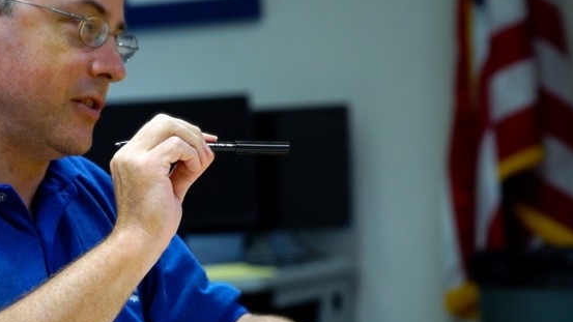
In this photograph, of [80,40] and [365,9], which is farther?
[365,9]

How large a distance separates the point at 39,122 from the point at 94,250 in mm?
287

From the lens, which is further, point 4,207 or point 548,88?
point 548,88

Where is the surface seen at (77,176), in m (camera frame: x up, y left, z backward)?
(-0.02, 0.30, -1.63)

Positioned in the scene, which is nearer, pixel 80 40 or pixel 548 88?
pixel 80 40

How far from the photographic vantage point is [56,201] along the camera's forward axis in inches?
60.0

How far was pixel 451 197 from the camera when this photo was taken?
385 cm

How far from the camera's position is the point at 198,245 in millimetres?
4215

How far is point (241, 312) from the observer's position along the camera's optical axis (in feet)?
5.46

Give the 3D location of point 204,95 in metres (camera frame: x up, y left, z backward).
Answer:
(0.22, 0.27, -3.90)

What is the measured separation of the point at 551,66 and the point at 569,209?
0.46 meters

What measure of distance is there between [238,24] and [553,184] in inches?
49.0

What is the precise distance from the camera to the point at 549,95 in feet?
12.4

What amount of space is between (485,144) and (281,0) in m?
0.92

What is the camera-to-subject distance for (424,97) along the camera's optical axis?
399cm

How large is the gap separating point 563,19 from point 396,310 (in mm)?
1117

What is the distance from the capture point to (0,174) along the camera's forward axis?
1.47m

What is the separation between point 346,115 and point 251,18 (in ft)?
1.79

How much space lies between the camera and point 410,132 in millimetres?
3998

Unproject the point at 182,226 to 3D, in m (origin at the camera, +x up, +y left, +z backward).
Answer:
(-0.21, 0.33, -3.67)

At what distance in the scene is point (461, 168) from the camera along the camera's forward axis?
385 cm
